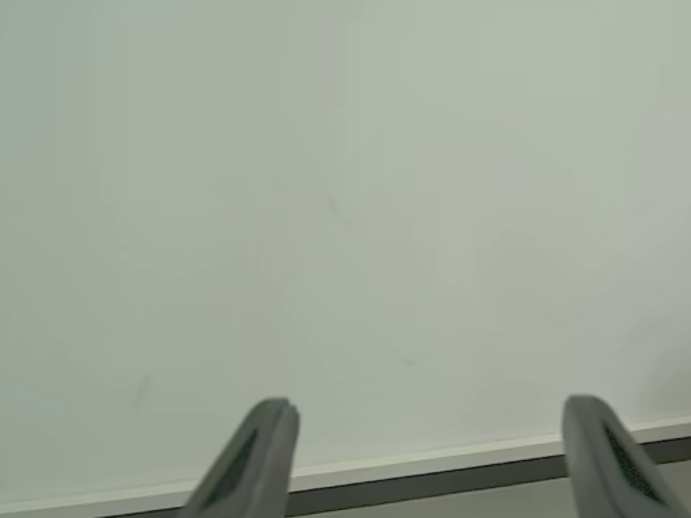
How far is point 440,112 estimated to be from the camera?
619 mm

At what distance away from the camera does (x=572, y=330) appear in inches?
28.60

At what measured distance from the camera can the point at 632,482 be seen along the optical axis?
3.25 inches

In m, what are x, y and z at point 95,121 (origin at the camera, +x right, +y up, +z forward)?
(-0.202, 0.110, 0.584)

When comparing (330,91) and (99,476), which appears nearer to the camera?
(330,91)

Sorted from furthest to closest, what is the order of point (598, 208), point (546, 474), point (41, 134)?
point (546, 474)
point (598, 208)
point (41, 134)

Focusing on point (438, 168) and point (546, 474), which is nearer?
point (438, 168)

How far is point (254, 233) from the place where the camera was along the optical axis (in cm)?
63.6

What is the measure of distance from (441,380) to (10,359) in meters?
0.433

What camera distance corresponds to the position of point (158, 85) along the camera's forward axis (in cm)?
58.2

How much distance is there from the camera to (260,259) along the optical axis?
25.41 inches

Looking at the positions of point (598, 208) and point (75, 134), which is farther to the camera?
point (598, 208)

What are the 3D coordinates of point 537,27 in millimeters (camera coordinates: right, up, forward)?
(171, 203, 603)

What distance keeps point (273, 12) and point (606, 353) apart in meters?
0.504

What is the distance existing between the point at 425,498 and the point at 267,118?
0.478 m

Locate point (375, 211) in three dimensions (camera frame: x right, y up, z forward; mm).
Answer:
(30, 44, 645)

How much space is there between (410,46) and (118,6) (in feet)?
0.764

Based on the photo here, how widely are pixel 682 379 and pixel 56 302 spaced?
70.8cm

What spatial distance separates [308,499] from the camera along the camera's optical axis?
2.472ft

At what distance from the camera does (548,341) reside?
28.63 inches

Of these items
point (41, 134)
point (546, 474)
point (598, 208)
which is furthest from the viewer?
point (546, 474)

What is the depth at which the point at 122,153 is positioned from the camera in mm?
596
